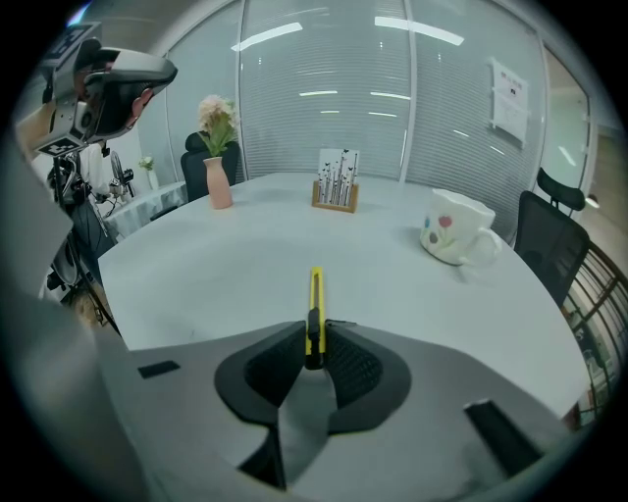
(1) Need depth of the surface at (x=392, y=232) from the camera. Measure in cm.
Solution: About 24.8 cm
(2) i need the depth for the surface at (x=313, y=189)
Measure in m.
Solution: About 0.336 m
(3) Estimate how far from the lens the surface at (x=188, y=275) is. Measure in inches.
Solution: About 6.1 in
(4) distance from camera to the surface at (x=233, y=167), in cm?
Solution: About 92.2 cm
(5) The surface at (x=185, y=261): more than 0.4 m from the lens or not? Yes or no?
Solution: No
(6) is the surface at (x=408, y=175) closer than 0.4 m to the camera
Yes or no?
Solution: No
